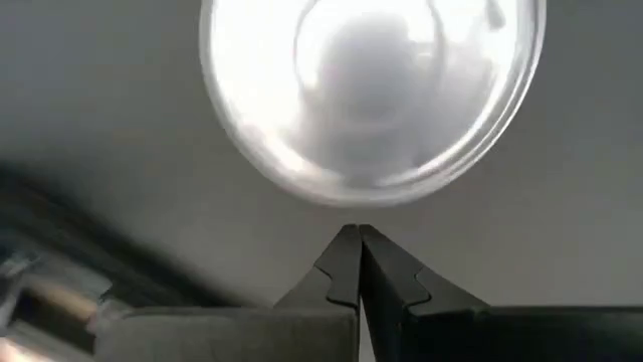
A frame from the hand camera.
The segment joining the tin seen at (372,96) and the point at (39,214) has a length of 5.8 inches.
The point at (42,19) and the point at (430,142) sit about 5.8 inches from each other.
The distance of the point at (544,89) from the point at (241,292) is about 6.0 inches.
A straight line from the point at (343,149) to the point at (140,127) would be 3.2 inches long.
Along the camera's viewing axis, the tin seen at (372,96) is 4.6 inches out.
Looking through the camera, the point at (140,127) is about 5.0 inches away.
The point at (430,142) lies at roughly 4.8 inches from the camera.
